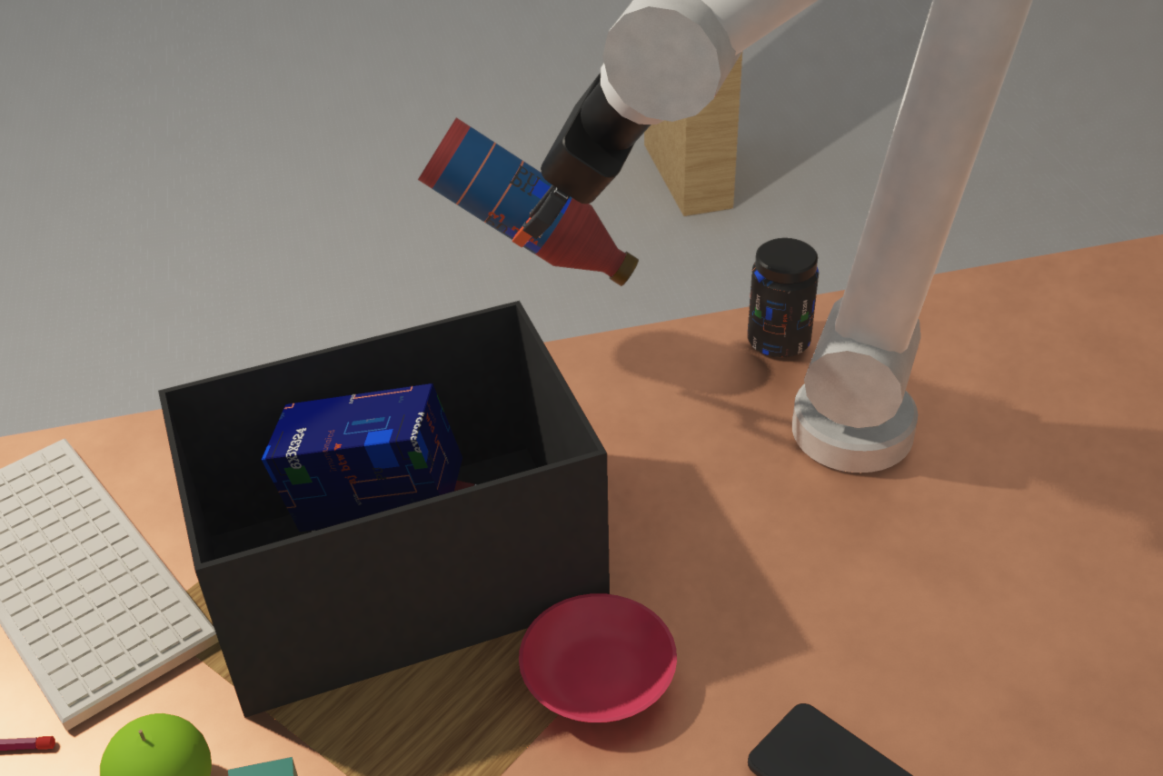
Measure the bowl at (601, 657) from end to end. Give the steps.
True span ~ 12.1 cm
Edge pixels: (519, 657), (676, 657)
Span in pixels = 676 - 519 = 157 px
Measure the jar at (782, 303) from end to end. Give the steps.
True span ~ 11.7 cm
Edge pixels: (778, 357), (787, 238)
Span in pixels = sqrt((787 - 778)**2 + (357 - 238)**2) = 119 px
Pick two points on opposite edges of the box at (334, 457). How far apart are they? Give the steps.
True span ~ 14.3 cm
Edge pixels: (271, 476), (449, 425)
Span in pixels = sqrt((449 - 271)**2 + (476 - 425)**2) = 185 px
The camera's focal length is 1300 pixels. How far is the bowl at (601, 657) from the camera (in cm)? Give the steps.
Depth = focal length * true span / span in pixels = 1300 * 12.1 / 157 = 100.2 cm
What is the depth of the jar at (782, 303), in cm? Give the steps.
Depth = focal length * true span / span in pixels = 1300 * 11.7 / 119 = 127.8 cm
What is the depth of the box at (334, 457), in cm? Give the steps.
Depth = focal length * true span / span in pixels = 1300 * 14.3 / 185 = 100.5 cm
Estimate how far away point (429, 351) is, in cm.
108.7
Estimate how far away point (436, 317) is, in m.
2.88
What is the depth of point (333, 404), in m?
1.03
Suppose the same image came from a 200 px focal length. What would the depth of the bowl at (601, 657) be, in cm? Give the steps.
Depth = focal length * true span / span in pixels = 200 * 12.1 / 157 = 15.4 cm
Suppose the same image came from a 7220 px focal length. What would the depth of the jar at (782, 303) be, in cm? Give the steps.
Depth = focal length * true span / span in pixels = 7220 * 11.7 / 119 = 709.9 cm
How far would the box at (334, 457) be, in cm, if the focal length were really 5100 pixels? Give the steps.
Depth = focal length * true span / span in pixels = 5100 * 14.3 / 185 = 394.2 cm
